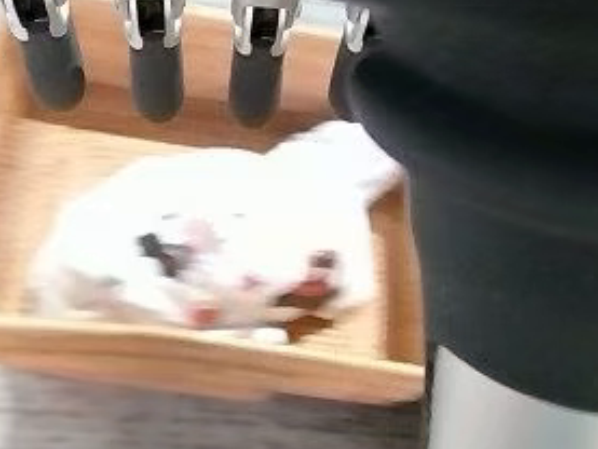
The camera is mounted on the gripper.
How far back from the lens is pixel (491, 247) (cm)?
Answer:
7.4
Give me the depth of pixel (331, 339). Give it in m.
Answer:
0.555
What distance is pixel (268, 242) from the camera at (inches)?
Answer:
17.6
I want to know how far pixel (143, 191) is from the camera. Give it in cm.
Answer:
44.5
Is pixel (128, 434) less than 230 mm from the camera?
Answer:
no
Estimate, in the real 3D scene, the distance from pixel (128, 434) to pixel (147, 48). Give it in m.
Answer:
0.482
